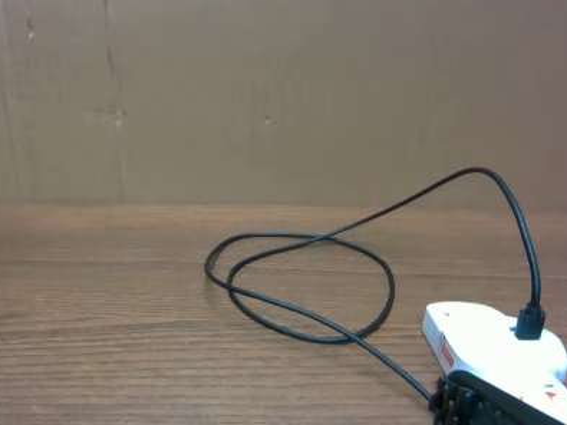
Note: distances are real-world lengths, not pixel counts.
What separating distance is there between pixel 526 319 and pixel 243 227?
0.328 meters

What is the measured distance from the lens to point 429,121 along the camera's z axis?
608 mm

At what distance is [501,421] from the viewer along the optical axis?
81 mm

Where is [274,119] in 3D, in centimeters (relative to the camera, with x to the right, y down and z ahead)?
(-1.3, -11.6, 59.4)

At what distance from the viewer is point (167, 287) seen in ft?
1.443

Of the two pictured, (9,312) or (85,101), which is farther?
(85,101)

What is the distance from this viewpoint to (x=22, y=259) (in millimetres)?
472

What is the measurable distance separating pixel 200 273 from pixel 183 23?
0.296 metres

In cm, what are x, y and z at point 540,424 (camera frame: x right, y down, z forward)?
(3.8, 3.2, 7.6)

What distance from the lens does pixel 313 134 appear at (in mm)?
605

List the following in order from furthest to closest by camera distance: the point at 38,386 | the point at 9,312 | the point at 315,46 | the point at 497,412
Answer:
1. the point at 315,46
2. the point at 9,312
3. the point at 38,386
4. the point at 497,412

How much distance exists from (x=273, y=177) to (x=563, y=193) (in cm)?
37.5

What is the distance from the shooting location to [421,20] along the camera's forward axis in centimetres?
56.0

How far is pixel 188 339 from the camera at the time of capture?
0.374 metres

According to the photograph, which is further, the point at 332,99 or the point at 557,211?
the point at 557,211

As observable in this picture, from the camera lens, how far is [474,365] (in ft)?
0.991

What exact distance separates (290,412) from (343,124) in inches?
15.12

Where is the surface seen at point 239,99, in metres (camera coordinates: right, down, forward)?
(-0.057, -0.140, 0.581)

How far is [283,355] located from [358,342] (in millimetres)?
60

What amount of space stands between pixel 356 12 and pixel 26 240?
46.5cm

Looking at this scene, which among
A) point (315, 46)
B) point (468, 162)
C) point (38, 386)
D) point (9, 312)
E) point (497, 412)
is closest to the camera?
point (497, 412)

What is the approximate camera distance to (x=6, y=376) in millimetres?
320

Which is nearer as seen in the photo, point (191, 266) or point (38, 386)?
point (38, 386)
